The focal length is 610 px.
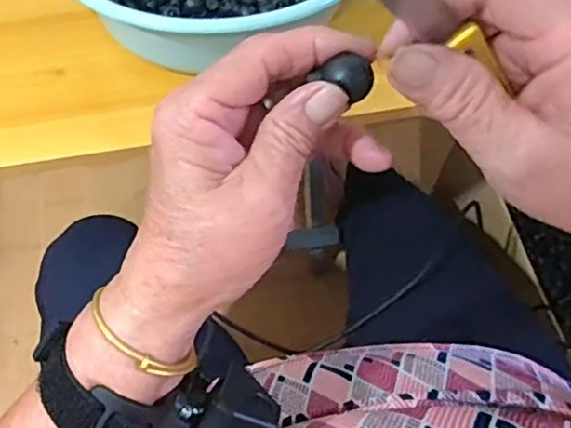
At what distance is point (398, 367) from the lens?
14.22 inches

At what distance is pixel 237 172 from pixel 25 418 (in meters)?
0.13

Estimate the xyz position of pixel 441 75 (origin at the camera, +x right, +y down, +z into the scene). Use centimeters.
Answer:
(4.7, -4.5, 20.6)

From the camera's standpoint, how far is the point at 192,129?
20.6 cm

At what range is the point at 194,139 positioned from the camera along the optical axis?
0.20 m

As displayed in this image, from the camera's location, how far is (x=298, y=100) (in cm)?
21.7

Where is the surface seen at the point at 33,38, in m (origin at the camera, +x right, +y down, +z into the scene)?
(-0.247, -0.172, 0.550)

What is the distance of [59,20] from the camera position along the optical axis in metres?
0.56

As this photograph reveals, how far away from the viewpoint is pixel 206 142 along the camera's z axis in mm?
206

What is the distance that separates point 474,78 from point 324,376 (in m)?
0.21

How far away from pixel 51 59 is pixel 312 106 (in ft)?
1.35

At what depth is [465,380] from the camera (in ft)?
1.15

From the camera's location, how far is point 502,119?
202 mm

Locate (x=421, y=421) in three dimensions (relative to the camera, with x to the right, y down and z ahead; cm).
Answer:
(5.6, 8.9, 28.4)

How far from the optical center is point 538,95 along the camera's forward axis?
0.20 metres
